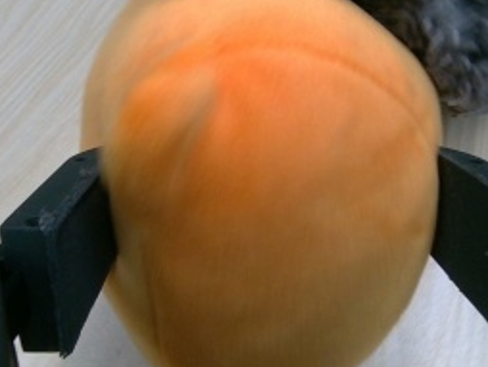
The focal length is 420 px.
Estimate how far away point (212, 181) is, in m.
0.070
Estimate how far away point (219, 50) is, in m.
0.072
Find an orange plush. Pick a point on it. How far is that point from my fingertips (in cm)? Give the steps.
Where the fingertips would meet: pixel (272, 166), depth ≈ 11.2 cm
Orange plush: pixel (264, 114), depth ≈ 7.0 cm
Ahead = object depth − fingertip depth = 7.0 − 11.2 = -4.2 cm
Right of the fingertips ≈ -0.5 cm
Down from the fingertips ≈ -1.1 cm
Distance = √(ahead² + right² + down²) = √((-4.2)² + (-0.5)² + (-1.1)²) = 4.4 cm
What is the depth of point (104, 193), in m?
0.080
